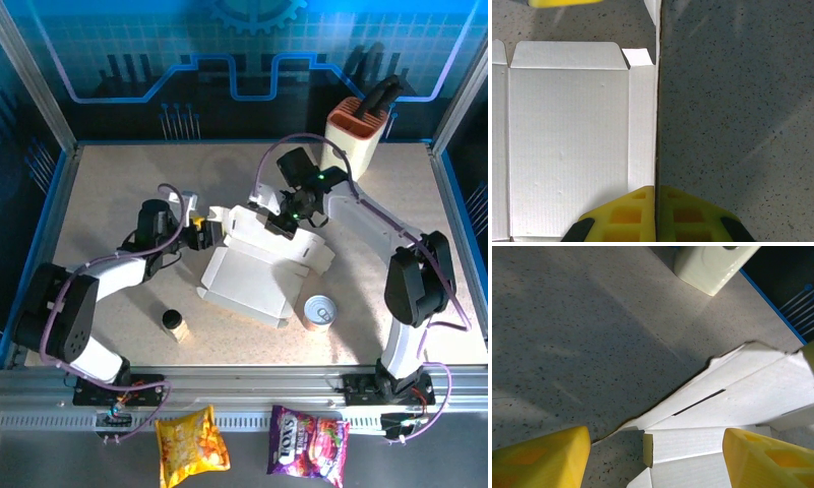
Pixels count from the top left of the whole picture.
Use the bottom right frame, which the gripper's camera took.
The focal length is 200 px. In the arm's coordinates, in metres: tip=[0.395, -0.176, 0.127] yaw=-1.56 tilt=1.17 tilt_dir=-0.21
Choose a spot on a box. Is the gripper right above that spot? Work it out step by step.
Box: at (743, 392)
Where the gripper would land: (599, 472)
Offset right in the picture ≈ 0.066 m
Offset up in the picture ≈ 0.039 m
Picture right, in the arm's axes = (cos(yaw), sin(yaw)) = (cos(-1.56), sin(-1.56)) = (0.011, -1.000)
Picture up, in the arm's axes = (-sin(yaw), cos(yaw)) = (1.000, 0.011)
Move = offset right × picture right + offset up × picture up = 0.066 × (0.011, -1.000) + 0.039 × (1.000, 0.011) = (0.040, -0.066) m
Goal = tip + move = (0.395, -0.176) + (0.040, -0.066) = (0.435, -0.242) m
Distance to move = √(0.040² + (-0.066)²) = 0.077 m
Lined up (within 0.02 m)? 0.077 ≥ 0.02, so no
